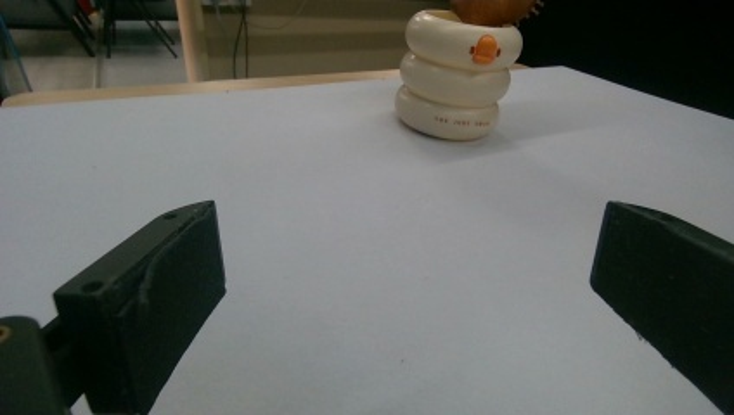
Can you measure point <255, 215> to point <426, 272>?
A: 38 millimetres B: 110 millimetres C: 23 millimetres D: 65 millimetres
B

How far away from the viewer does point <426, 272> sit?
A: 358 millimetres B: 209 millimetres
B

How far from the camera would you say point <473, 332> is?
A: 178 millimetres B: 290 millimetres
A

